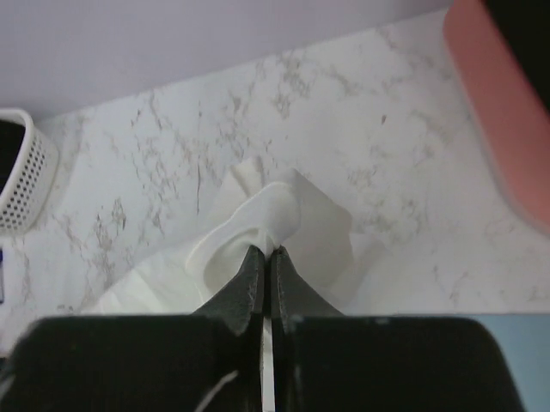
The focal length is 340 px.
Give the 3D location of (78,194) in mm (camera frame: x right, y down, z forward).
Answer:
(-351, -22, 602)

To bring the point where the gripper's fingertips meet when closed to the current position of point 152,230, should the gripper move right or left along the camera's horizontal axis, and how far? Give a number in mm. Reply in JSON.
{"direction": "left", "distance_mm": 189}

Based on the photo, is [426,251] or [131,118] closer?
[426,251]

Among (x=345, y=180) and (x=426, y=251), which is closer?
(x=426, y=251)

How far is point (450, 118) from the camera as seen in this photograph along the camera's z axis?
1.480 feet

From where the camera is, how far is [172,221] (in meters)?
0.523

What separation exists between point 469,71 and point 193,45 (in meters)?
0.417

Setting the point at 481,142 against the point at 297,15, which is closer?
the point at 481,142

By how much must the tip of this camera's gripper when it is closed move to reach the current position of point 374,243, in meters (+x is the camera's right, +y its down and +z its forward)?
(0.130, 0.026, 0.276)

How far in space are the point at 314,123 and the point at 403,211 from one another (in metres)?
0.188

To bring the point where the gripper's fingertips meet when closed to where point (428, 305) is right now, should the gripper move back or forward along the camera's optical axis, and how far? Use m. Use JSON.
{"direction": "forward", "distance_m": 0.235}

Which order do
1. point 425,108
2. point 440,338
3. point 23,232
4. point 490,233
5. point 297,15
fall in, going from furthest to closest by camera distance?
point 23,232 > point 297,15 > point 425,108 > point 490,233 > point 440,338

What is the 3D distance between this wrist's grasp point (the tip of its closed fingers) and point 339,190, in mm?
330

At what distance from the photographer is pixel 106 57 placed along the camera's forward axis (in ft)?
1.855

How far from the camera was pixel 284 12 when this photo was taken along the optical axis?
1.666ft

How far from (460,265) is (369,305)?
0.114 meters

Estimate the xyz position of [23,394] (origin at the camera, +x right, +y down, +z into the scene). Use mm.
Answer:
(-22, 17, 30)

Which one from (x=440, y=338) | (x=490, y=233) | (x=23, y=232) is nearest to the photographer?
(x=440, y=338)

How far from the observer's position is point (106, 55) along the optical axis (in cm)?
56.0

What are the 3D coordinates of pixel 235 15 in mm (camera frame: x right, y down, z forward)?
(-58, -292, 507)

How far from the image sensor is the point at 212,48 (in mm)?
562

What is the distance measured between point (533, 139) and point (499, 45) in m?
0.141

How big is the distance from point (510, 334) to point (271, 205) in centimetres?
34.0

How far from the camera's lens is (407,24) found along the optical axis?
0.523 metres

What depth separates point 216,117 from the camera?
1.869 ft

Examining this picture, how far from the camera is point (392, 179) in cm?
44.6

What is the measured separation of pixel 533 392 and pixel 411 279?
0.151m
